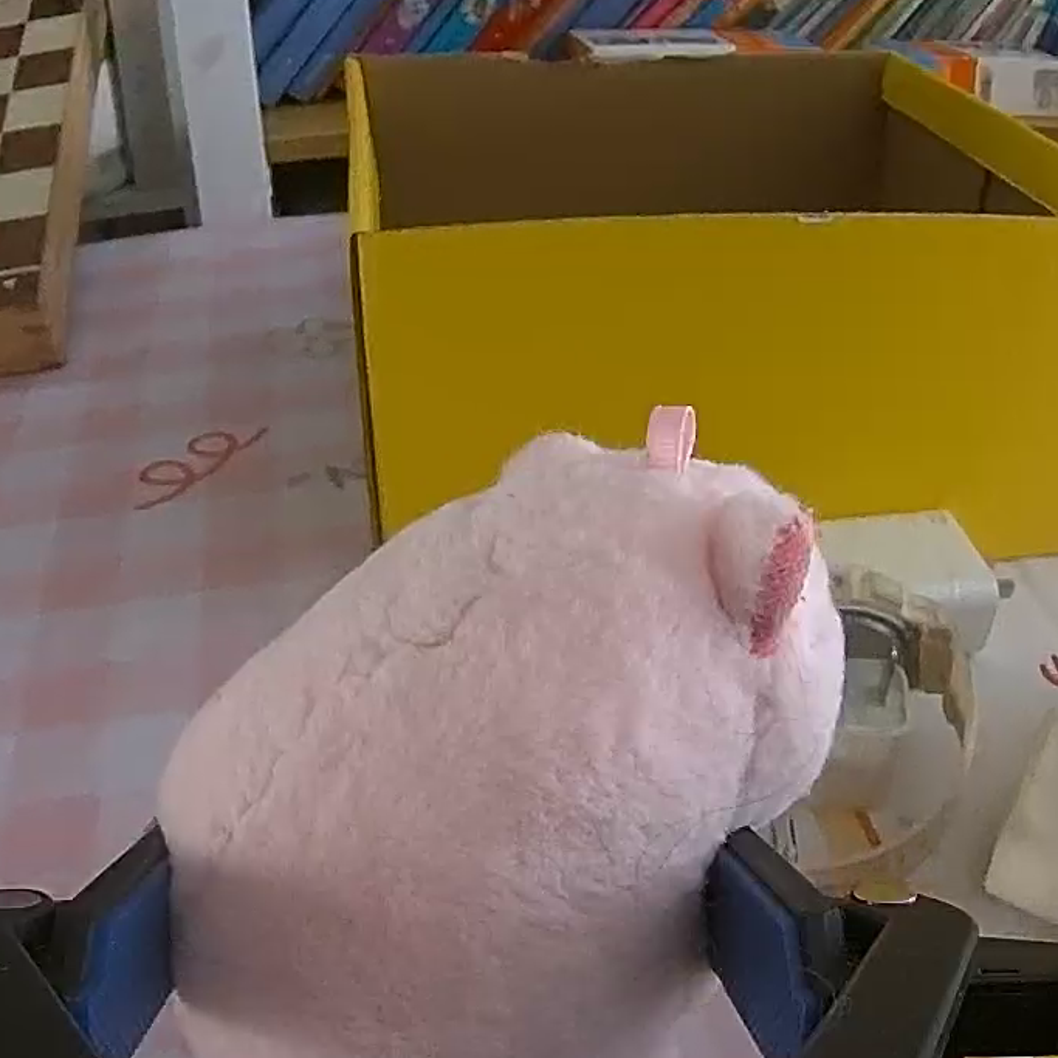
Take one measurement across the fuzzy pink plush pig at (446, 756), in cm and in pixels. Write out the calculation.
Physical size ≈ 5.8 cm
Edge pixels: (238, 671), (708, 864)
Size in pixels = √((708 − 238)² + (864 − 671)²) = 508 px
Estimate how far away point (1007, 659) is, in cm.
30.9
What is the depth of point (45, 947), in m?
0.100
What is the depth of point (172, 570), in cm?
35.9
